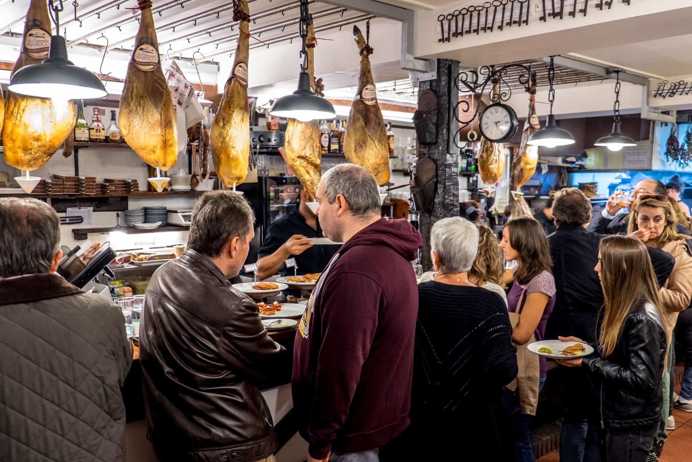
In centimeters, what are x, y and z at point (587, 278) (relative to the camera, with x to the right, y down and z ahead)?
(166, 33, 388)

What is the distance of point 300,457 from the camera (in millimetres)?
3154

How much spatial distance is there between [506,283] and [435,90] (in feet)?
5.14

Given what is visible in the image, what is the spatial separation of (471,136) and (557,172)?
6851mm

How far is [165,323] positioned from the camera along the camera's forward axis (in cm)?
206

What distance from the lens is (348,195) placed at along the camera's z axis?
7.00 ft

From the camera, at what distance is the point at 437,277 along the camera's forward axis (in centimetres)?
241

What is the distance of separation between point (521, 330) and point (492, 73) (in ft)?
7.72

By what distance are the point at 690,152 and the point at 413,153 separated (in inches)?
167

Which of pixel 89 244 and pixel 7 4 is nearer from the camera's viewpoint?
pixel 89 244

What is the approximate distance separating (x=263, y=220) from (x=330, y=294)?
5614mm

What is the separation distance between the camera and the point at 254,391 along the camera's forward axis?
223 cm

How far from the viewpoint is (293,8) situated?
4430 millimetres

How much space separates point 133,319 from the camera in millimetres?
2756

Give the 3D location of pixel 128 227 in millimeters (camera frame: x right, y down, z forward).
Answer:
(-2676, -45, 6922)

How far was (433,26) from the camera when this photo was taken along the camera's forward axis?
4.16 metres

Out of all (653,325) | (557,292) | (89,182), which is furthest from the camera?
(89,182)

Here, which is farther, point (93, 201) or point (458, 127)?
point (93, 201)

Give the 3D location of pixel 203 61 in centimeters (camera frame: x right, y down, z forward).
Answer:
(-165, -196, 651)

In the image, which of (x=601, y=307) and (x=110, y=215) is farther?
(x=110, y=215)

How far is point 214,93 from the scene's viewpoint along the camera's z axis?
6770mm

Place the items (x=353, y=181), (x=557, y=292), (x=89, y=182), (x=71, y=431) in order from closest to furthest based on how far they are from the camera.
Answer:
1. (x=71, y=431)
2. (x=353, y=181)
3. (x=557, y=292)
4. (x=89, y=182)

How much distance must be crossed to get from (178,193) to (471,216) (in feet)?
14.5
